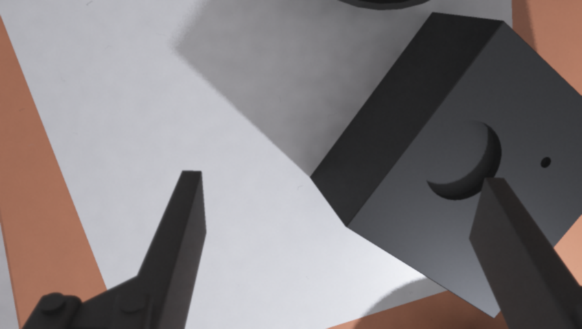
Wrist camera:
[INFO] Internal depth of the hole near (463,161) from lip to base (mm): 6
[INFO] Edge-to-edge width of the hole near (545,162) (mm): 6
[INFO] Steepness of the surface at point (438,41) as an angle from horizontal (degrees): 90
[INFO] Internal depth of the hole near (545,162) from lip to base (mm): 3
